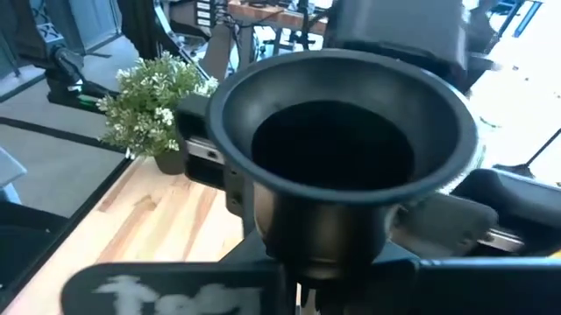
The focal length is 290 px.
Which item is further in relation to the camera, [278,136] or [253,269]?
[278,136]

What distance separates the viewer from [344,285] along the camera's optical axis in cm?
6.3

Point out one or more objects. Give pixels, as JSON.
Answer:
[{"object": "cup", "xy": [324, 241]}]

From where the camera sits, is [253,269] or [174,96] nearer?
[253,269]

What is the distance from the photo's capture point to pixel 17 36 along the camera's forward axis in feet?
1.935

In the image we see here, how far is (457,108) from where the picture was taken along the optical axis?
0.064m

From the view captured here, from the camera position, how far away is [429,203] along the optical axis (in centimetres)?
11.1

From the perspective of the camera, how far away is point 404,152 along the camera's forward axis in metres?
0.078

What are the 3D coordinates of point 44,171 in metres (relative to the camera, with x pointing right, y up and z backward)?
(-1.332, -0.092, -1.604)

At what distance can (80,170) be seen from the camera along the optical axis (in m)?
1.649

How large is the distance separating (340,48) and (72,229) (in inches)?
20.24

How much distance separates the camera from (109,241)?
44.2cm

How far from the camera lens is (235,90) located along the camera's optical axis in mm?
71

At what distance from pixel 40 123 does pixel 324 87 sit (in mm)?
2427

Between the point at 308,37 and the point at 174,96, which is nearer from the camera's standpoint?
the point at 174,96

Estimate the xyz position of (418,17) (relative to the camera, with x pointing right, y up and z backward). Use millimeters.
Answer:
(51, 50, -103)

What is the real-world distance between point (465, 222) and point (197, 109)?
12.1 cm

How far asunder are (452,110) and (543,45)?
479.5cm
